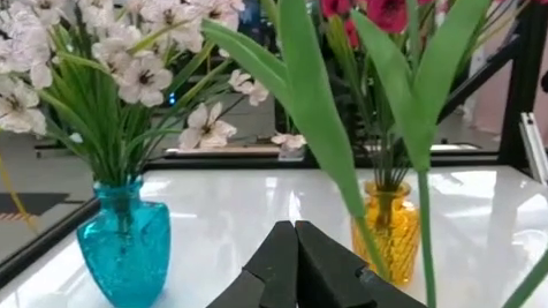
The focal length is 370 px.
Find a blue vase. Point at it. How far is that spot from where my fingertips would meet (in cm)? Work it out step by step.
Where the fingertips would meet: at (294, 245), depth ≈ 11.0 cm
Blue vase: at (124, 235), depth ≈ 35.3 cm
Ahead = object depth − fingertip depth = 35.3 − 11.0 = 24.3 cm
Right of the fingertips ≈ -13.8 cm
Down from the fingertips ≈ 3.4 cm
Distance = √(ahead² + right² + down²) = √(24.3² + (-13.8)² + 3.4²) = 28.2 cm
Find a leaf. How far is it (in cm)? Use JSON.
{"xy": [311, 107], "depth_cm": 14.4}
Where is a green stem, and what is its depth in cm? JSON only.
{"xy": [545, 267], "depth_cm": 11.7}
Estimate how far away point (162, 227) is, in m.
0.38
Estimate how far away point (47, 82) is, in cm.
19.2
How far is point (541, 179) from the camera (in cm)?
62.0
